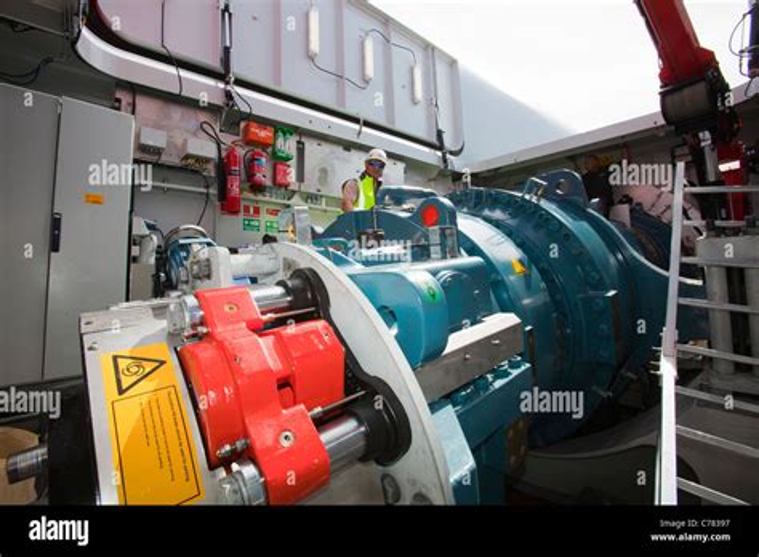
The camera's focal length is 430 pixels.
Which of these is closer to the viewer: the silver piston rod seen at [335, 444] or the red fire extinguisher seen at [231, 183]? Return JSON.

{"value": "silver piston rod"}

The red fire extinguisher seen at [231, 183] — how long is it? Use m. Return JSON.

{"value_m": 0.68}

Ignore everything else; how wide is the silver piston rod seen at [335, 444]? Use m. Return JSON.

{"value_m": 0.10}

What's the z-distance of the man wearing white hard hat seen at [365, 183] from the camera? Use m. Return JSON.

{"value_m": 4.55}

